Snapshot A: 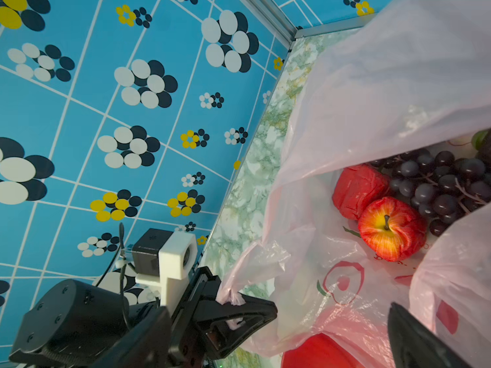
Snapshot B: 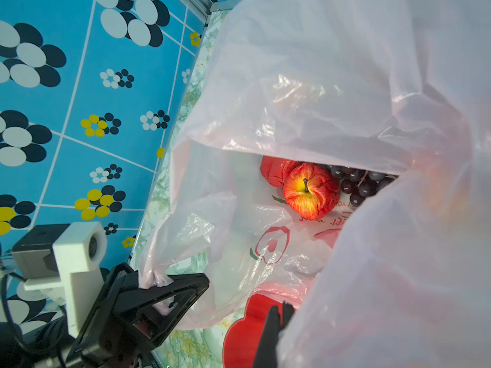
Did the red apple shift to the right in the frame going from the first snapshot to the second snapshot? no
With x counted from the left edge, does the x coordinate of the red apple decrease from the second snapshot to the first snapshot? no
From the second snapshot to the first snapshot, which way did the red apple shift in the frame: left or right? right
